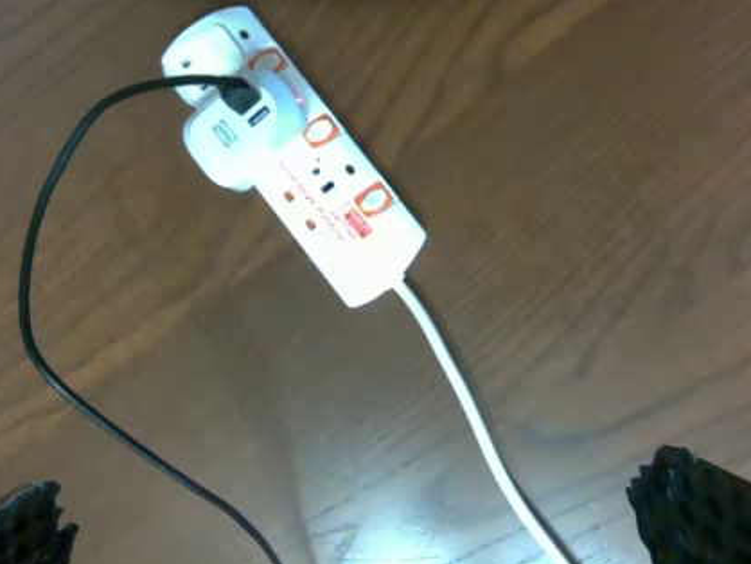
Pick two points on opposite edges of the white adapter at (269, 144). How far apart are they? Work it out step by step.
True span ≈ 20.4 cm
Opposite edges: (181, 33), (386, 290)
Apparent span = √((386 - 181)² + (290 - 33)²) = 329 px
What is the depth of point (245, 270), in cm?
39.1
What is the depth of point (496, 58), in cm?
36.4
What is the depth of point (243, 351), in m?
0.393
